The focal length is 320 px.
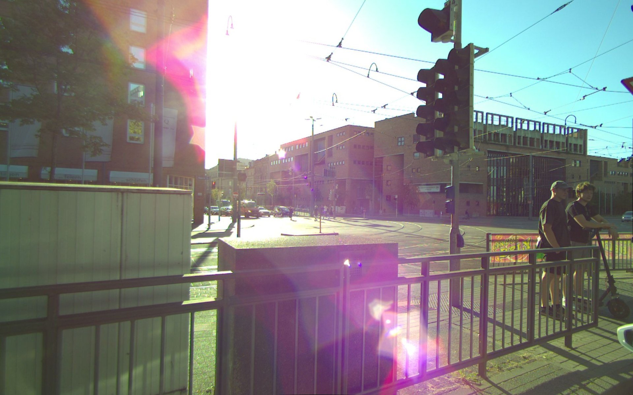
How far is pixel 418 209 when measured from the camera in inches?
2634

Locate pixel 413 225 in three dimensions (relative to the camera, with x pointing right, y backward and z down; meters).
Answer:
(7.19, -24.64, 1.90)

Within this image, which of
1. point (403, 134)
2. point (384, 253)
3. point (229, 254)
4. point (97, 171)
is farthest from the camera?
point (403, 134)

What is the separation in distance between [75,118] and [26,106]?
8.64 ft

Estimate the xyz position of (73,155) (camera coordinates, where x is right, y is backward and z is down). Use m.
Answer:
(-17.43, -23.02, -3.03)

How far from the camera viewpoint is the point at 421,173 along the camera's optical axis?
2638 inches

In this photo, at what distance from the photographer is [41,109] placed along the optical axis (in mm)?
10889

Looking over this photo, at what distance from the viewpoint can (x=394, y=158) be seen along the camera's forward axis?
2882 inches

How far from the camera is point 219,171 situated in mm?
31964

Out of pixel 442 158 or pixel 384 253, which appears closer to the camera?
pixel 442 158

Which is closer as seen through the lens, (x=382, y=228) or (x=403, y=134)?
(x=382, y=228)

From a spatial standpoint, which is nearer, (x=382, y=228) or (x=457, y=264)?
(x=457, y=264)

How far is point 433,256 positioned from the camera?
10137 mm

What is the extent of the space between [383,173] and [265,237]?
63312 mm

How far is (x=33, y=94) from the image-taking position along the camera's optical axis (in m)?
10.9

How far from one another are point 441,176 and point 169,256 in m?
61.4

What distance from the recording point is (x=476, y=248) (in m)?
12.4

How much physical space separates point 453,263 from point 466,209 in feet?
194

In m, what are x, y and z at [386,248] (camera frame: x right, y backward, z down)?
(2.38, -11.49, 1.66)

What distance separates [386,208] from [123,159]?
190 feet

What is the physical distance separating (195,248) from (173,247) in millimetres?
862

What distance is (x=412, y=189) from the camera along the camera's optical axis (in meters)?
61.8

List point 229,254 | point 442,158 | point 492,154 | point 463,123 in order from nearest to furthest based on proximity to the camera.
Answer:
point 463,123
point 442,158
point 229,254
point 492,154
